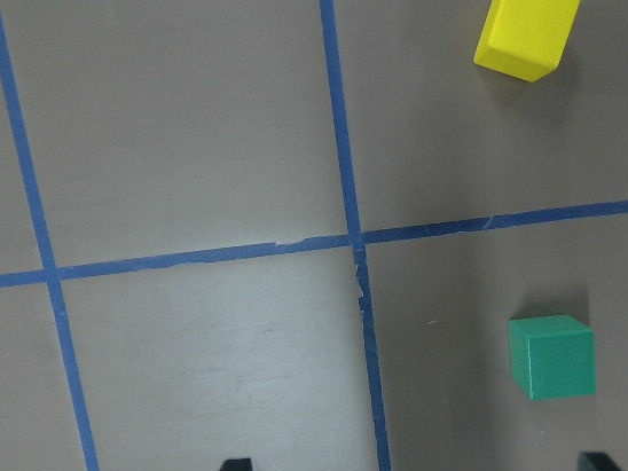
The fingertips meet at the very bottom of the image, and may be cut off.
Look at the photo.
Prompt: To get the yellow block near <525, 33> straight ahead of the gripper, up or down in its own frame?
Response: Up

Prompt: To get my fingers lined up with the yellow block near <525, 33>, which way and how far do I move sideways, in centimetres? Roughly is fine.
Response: 9 centimetres right

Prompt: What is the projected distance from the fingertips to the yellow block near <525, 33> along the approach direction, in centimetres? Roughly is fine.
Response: About 21 centimetres

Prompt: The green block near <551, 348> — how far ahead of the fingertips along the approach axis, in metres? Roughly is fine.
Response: About 0.22 metres

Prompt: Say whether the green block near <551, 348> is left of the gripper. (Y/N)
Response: N

